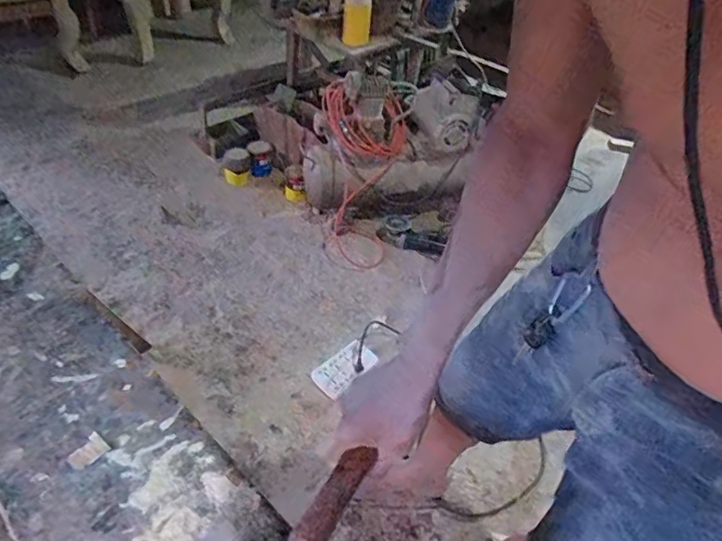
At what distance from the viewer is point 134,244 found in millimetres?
1811

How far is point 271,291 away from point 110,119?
4.976ft

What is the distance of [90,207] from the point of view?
1913 millimetres

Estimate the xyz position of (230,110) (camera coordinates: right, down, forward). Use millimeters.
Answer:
(-600, -740, 2356)

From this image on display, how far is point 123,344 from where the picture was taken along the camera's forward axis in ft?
2.350

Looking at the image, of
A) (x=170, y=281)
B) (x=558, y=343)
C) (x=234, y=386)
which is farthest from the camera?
(x=170, y=281)

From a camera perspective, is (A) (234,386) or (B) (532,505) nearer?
(B) (532,505)

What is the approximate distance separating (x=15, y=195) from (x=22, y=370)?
163.9 cm

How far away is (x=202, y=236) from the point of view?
1.904 metres

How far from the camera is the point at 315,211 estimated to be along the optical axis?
202.1 cm

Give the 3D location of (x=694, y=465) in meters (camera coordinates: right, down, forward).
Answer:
(0.283, 0.166, 0.434)

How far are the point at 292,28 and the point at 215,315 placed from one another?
4.677 feet

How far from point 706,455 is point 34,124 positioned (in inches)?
103.52

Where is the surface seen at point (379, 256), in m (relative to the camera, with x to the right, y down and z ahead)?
(0.069, -0.051, 1.875)

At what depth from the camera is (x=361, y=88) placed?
1.767 meters

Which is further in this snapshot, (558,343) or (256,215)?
(256,215)

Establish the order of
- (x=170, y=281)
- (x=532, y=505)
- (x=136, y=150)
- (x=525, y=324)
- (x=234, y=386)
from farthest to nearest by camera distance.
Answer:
(x=136, y=150) > (x=170, y=281) > (x=234, y=386) > (x=532, y=505) > (x=525, y=324)

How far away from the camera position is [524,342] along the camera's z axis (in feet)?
1.982

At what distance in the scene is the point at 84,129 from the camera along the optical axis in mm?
2340

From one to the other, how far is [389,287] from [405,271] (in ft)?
0.349

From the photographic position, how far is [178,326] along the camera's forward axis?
1.562 meters

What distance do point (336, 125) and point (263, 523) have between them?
1.406 meters

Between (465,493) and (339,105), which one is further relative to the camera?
(339,105)
